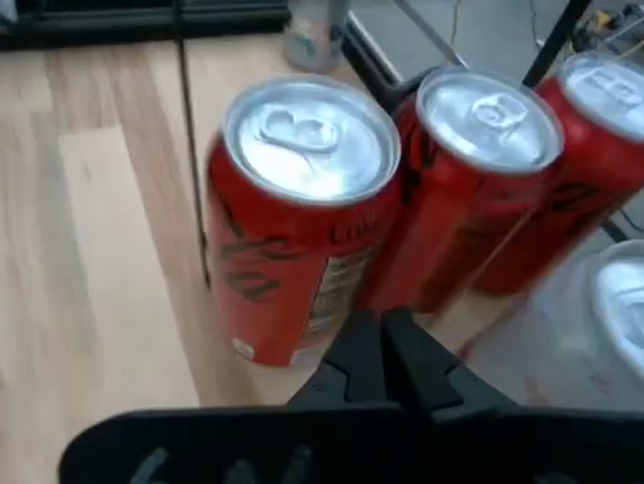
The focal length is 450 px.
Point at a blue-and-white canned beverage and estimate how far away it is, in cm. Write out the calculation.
Location: (314, 29)
Edges: (286, 28), (342, 37)
Size in the image = √((342 − 286)² + (37 − 28)²) = 57 px
Actual size ≈ 5.3 cm
Distance = focal length × actual size ÷ size in the image = 450 × 5.3 ÷ 57 = 41.8 cm
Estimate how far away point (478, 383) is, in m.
0.068
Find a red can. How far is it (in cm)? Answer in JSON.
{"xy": [477, 125], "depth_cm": 15.9}
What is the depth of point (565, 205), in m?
0.199
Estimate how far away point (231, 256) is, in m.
0.158
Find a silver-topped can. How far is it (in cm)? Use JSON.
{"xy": [301, 179], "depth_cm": 12.9}
